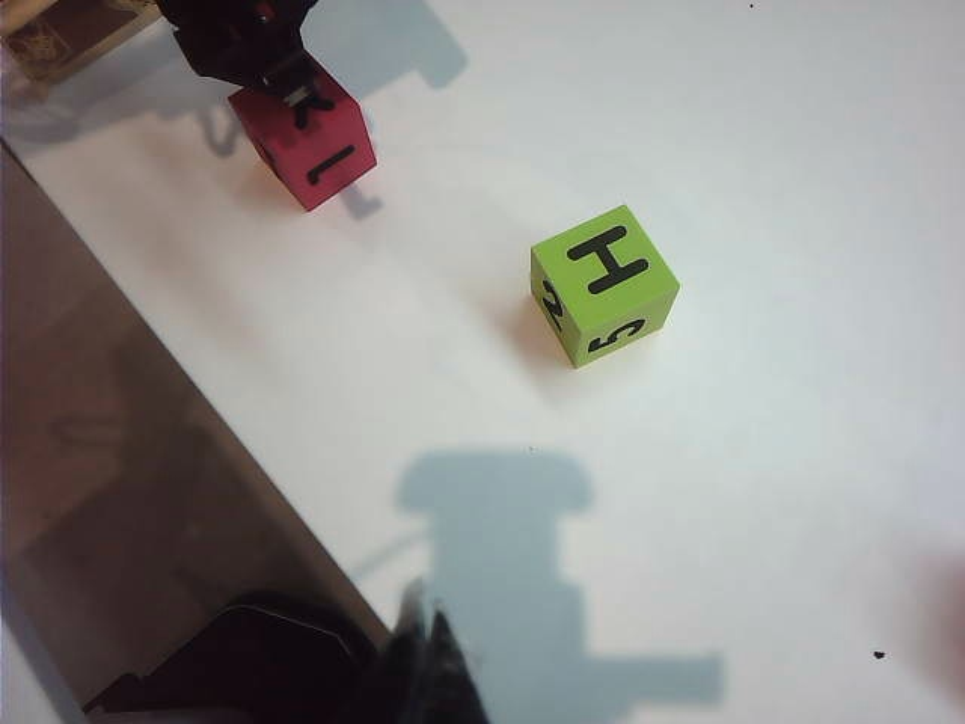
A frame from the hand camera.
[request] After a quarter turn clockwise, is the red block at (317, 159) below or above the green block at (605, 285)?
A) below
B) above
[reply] B) above
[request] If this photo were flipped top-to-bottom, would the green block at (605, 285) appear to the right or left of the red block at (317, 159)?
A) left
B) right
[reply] B) right
